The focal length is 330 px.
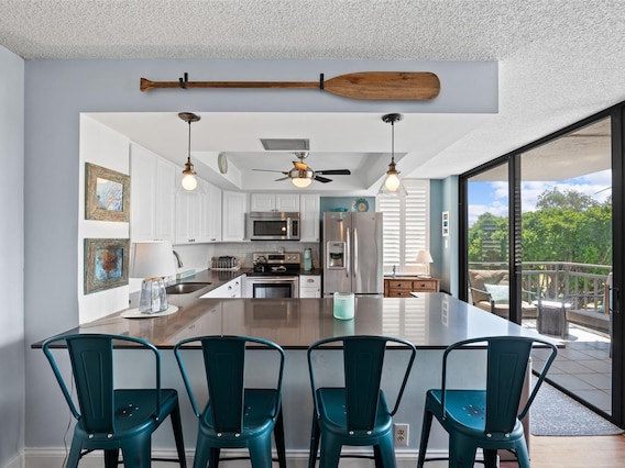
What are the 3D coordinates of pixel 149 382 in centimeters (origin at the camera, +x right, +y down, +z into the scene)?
(-93, 85, 188)

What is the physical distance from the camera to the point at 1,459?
5.85 ft

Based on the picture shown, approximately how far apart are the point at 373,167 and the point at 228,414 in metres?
3.31

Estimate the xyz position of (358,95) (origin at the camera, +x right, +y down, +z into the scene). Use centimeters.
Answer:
(26, -78, 184)

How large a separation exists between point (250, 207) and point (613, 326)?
13.9 feet

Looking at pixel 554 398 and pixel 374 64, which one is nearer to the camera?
pixel 374 64

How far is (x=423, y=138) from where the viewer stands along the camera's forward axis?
2335 millimetres

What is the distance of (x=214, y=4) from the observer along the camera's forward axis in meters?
1.46

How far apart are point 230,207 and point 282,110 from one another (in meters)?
3.11

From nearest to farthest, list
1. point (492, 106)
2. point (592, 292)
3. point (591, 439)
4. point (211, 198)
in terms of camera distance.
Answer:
point (492, 106) → point (591, 439) → point (592, 292) → point (211, 198)

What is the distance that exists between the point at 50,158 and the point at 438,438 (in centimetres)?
277

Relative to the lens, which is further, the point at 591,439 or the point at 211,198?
the point at 211,198

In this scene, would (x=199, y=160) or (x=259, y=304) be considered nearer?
(x=259, y=304)

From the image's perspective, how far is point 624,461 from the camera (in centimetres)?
201

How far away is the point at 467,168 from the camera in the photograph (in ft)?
14.3

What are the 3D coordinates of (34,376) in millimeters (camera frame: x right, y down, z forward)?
(-1584, 813, 1891)

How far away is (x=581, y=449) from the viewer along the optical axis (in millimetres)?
2124

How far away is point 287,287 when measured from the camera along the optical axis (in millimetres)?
4551

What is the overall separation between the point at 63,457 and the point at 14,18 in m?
2.32

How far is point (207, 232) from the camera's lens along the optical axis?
13.6ft

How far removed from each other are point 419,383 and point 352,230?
2.84 m

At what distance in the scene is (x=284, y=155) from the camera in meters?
3.96

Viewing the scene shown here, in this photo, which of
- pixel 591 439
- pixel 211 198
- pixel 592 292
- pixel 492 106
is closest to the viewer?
pixel 492 106
